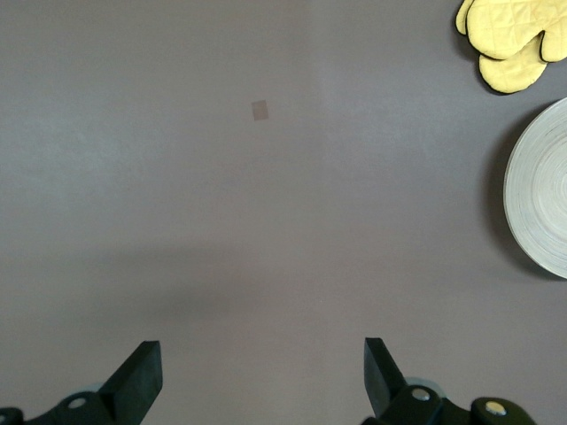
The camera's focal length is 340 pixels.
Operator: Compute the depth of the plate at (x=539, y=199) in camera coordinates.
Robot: 530 millimetres.
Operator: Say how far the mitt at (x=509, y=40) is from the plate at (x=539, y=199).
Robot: 245 millimetres.
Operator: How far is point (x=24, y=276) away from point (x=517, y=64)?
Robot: 868 millimetres.
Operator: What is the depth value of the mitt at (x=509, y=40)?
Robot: 503 millimetres.
